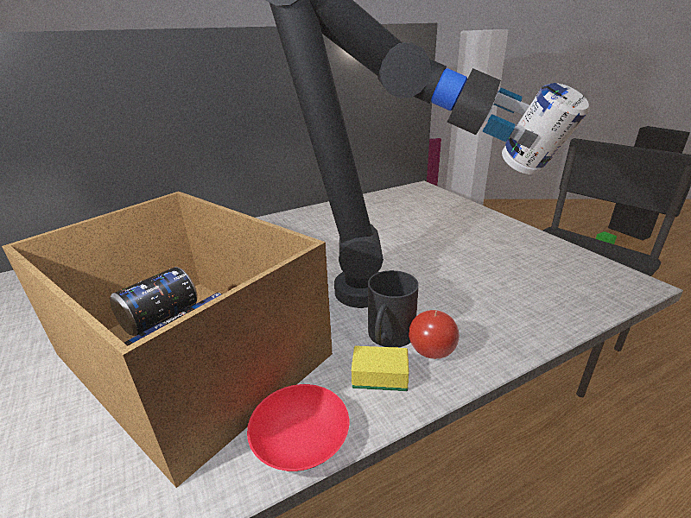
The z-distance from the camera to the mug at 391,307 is 663 millimetres.
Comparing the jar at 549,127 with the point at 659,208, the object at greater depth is the point at 659,208.
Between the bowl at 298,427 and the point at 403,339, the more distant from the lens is the point at 403,339.
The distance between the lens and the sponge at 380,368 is 609 millimetres.
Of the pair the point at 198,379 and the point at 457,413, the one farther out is the point at 457,413.
